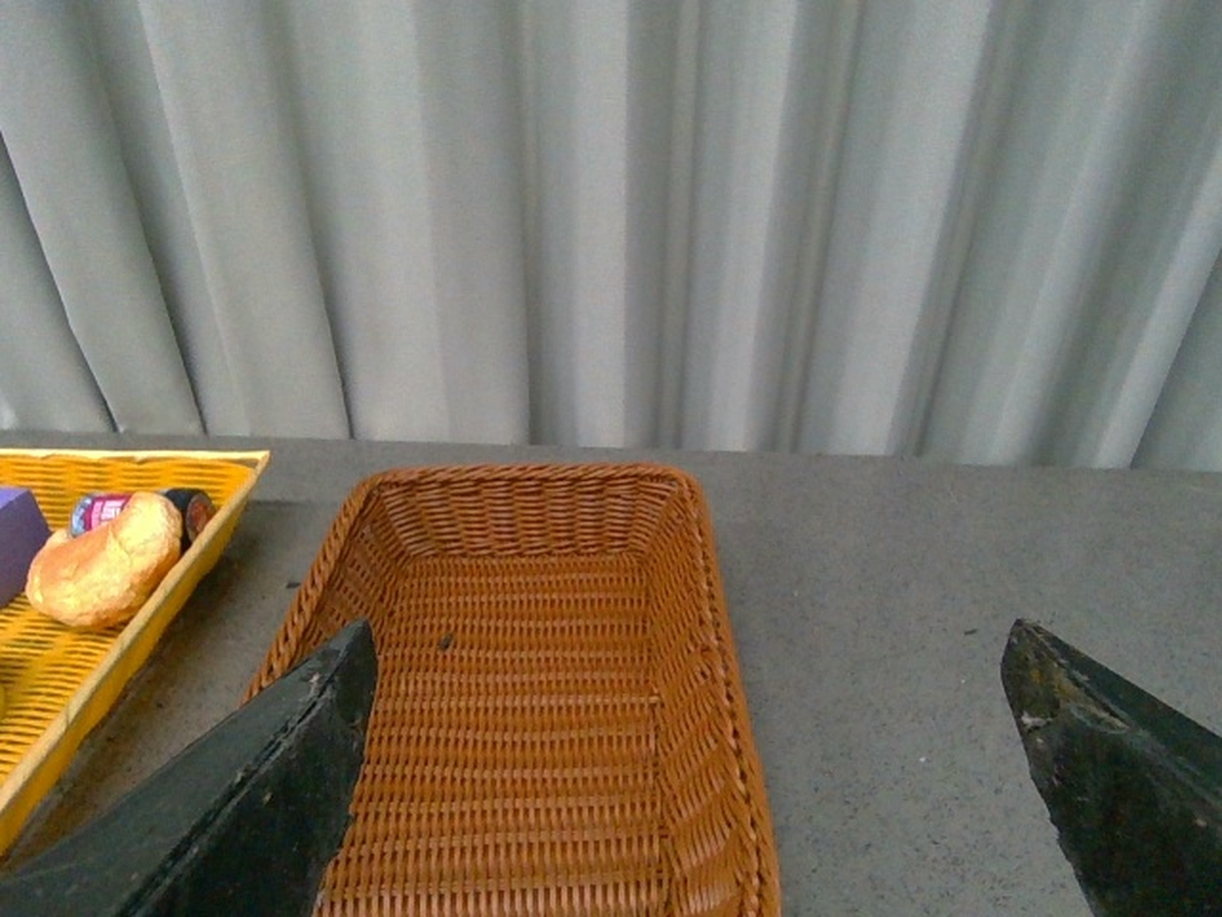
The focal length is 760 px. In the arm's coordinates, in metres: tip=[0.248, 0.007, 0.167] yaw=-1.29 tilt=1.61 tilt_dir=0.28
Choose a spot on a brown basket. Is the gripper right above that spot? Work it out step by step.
Brown basket: at (562, 765)
Going straight down, the gripper lands: below the image
Error right in the image: about -0.040 m
Error up in the image: about 0.201 m
Image right, in the arm's axes = (cos(yaw), sin(yaw)) = (cos(-1.29), sin(-1.29)) = (0.277, -0.961)
Image up, in the arm's axes = (-sin(yaw), cos(yaw)) = (0.961, 0.277)
Move = error right * image right + error up * image up = -0.040 * (0.277, -0.961) + 0.201 * (0.961, 0.277) = (0.182, 0.094) m
New position = tip + move = (0.248, 0.007) + (0.182, 0.094) = (0.430, 0.101) m
Distance to move = sqrt(0.182^2 + 0.094^2) = 0.205 m
Lined up (within 0.02 m)? 0.205 >= 0.02, so no
